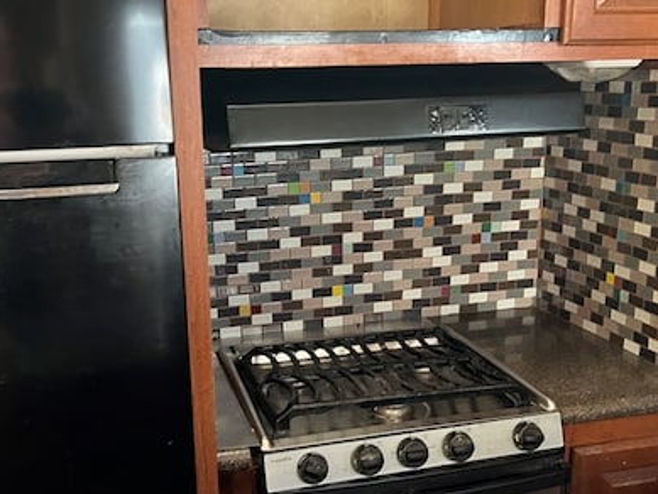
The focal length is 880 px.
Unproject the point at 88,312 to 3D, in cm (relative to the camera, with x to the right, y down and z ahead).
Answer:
(-36, 10, 131)

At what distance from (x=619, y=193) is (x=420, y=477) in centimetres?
82

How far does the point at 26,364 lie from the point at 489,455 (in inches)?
32.3

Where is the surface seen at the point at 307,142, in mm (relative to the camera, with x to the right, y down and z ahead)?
(-38, -176, 1504)

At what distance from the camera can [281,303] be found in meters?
2.02

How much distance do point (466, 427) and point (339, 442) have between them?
238mm

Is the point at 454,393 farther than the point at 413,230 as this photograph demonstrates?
No

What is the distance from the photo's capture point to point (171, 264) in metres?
1.35

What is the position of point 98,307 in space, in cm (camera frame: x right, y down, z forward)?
(-35, 9, 132)

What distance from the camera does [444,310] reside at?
2.16m

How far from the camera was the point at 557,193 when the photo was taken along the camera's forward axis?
2.14 meters

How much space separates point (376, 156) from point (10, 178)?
966 mm

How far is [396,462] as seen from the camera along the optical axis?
1520mm

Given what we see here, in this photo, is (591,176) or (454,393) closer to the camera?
(454,393)

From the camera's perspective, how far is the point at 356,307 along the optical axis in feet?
6.85

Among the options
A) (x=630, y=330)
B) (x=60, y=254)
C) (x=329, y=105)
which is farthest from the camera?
(x=630, y=330)

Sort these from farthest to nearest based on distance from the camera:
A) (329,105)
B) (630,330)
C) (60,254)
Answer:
(630,330), (329,105), (60,254)

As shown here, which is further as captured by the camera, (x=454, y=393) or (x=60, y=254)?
(x=454, y=393)

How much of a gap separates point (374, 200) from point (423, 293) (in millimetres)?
268

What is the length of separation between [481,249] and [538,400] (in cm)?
58

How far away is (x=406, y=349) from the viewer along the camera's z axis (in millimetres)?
1907

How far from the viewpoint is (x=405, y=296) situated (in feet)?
6.97

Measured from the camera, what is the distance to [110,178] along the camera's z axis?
4.26 feet
